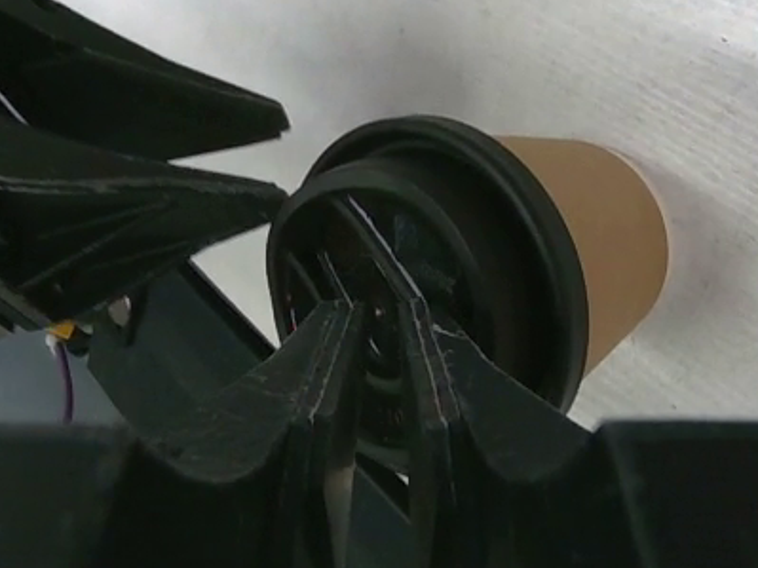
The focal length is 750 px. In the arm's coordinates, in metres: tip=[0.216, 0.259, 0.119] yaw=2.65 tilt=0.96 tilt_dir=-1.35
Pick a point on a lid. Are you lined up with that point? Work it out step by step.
Lid: pixel (521, 236)
Where the gripper would land if lowered vertically: (423, 266)
Error right in the picture ≈ 0.018 m
Error up in the picture ≈ 0.007 m
Picture right, in the arm's axes = (cos(yaw), sin(yaw)) = (cos(2.65), sin(2.65)) = (-0.882, 0.472)
Picture up, in the arm's axes = (-sin(yaw), cos(yaw)) = (-0.472, -0.882)
Move = error right × picture right + error up × picture up = 0.018 × (-0.882, 0.472) + 0.007 × (-0.472, -0.882) = (-0.019, 0.002) m
New position = tip + move = (0.216, 0.259) + (-0.019, 0.002) = (0.197, 0.261) m
Distance to move = √((-0.019)² + 0.002²) = 0.019 m
Lined up (within 0.02 m)? 0.019 < 0.02, so yes
